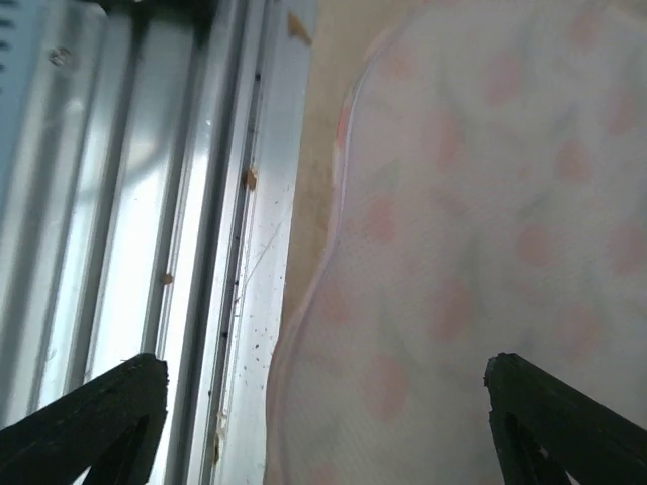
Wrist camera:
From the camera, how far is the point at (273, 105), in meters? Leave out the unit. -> 0.203
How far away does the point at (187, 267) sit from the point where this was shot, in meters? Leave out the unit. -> 0.182
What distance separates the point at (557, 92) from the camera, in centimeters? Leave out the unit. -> 20.2
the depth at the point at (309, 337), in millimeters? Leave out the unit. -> 178
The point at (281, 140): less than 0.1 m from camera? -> no
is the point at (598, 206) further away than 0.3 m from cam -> no
